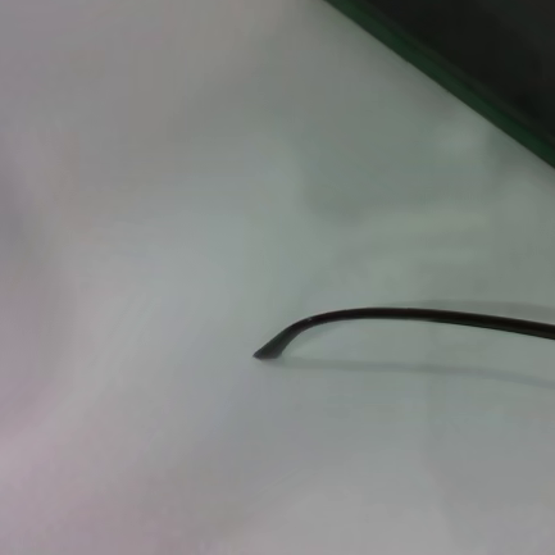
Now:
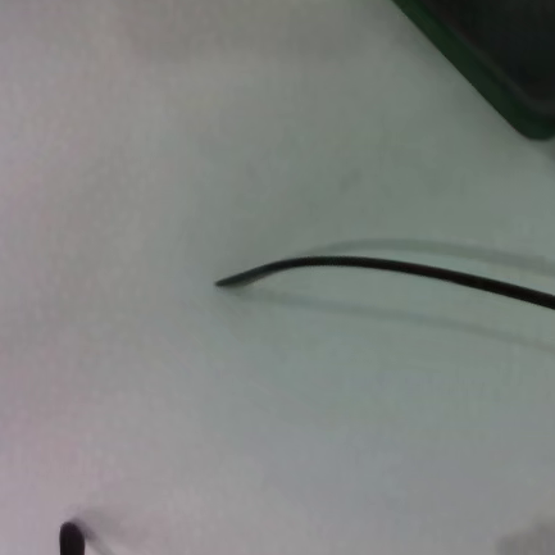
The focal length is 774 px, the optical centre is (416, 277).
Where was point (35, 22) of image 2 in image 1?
[215, 182]
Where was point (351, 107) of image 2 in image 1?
[477, 213]
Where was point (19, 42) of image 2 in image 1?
[204, 199]
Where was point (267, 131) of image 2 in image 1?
[406, 243]
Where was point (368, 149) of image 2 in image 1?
[496, 247]
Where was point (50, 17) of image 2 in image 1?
[226, 176]
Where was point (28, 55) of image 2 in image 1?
[211, 209]
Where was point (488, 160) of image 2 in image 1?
out of view
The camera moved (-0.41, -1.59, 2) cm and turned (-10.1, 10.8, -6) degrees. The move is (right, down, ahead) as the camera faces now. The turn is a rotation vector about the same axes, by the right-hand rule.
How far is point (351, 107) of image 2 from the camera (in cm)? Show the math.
Match in image 1: (477, 213)
Lens distortion: small
Without the rotation = (477, 213) rotated by (10.1, -10.8, 6) degrees = (344, 71)
Parallax in y = 71 - 107 = -36 px
Pixels from centre = 71 - 277 = -206 px
Depth = (focal length · move down - pixels from centre · move ahead) / parallax = (774 · (-1.59) - (-206) · 2) / (-36) = (-1230.66 - (-412)) / (-36) = -818.66 / (-36) = 22.7 cm
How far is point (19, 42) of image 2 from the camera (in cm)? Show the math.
Match in image 1: (204, 199)
Lens distortion: too large to triangulate
Estimated depth ≈ 22.1 cm
